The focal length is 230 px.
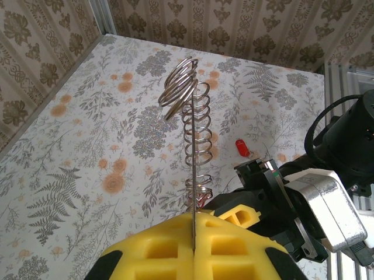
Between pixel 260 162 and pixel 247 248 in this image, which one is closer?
pixel 247 248

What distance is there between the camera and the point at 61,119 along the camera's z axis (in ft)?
1.885

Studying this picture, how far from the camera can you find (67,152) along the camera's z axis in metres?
0.523

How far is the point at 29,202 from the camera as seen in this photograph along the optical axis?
460mm

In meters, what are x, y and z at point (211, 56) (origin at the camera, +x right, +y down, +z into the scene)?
(0.071, -0.260, 0.702)

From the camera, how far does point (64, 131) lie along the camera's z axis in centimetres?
55.4

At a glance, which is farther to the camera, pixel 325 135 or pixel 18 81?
pixel 18 81

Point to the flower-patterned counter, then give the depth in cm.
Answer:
[87,146], 53.2 cm

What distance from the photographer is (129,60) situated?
0.693 meters

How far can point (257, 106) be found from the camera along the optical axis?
59.4cm

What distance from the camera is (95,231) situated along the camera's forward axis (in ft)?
1.411

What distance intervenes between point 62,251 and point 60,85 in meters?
0.460

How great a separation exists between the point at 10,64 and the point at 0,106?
9.9cm

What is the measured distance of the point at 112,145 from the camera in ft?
1.746

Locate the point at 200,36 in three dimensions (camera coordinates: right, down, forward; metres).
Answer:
(0.036, -0.337, 0.738)

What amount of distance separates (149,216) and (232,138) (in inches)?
10.09

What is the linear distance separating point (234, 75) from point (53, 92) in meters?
0.520

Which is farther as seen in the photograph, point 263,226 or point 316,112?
point 316,112
